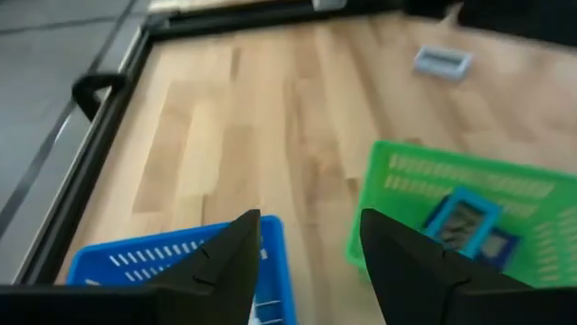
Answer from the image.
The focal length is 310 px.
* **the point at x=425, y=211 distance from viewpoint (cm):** 27
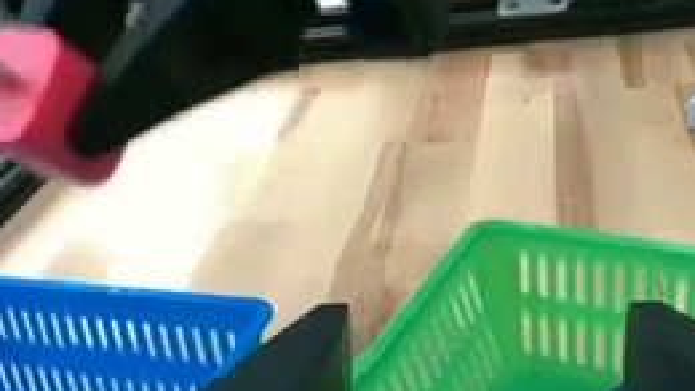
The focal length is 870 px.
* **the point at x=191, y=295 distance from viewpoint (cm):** 30
